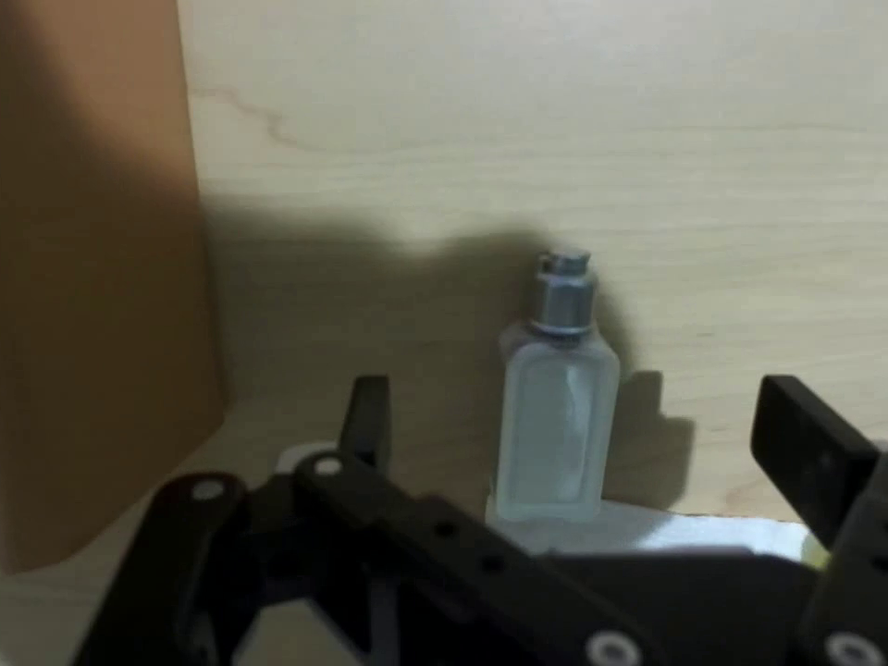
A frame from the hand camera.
Grasp planning: width of the frosted bottle?

3.1 cm.

I'd like the distance from the camera to the frosted bottle.

18.5 cm.

How long is the frosted bottle, measured along its longest visible side?

7.7 cm.

